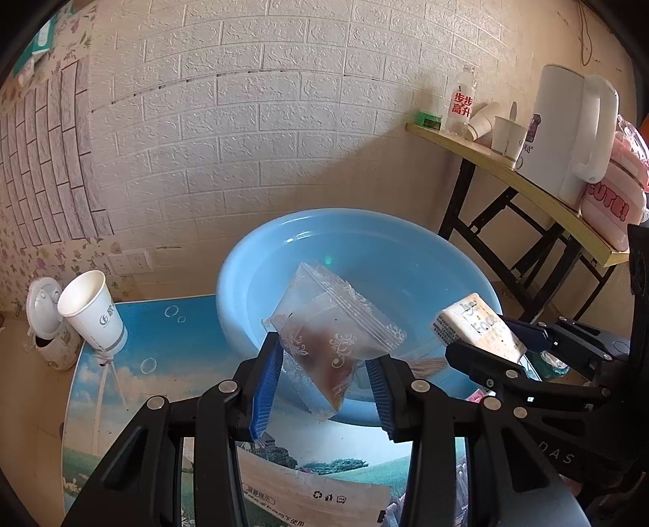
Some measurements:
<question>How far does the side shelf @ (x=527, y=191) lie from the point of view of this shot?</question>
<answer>The z-distance from the camera to the side shelf @ (x=527, y=191) is 262 millimetres.</answer>
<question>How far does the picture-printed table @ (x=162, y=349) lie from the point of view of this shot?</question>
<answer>The z-distance from the camera to the picture-printed table @ (x=162, y=349) is 226 millimetres.</answer>
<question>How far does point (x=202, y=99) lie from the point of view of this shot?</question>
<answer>The z-distance from the camera to point (x=202, y=99) is 423 millimetres.</answer>
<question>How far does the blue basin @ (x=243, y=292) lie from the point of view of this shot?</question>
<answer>The z-distance from the camera to the blue basin @ (x=243, y=292) is 201 millimetres.</answer>
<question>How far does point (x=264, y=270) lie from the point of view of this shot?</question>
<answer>The z-distance from the camera to point (x=264, y=270) is 248 millimetres.</answer>
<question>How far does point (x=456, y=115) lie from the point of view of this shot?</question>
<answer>The z-distance from the camera to point (x=456, y=115) is 476 millimetres.</answer>
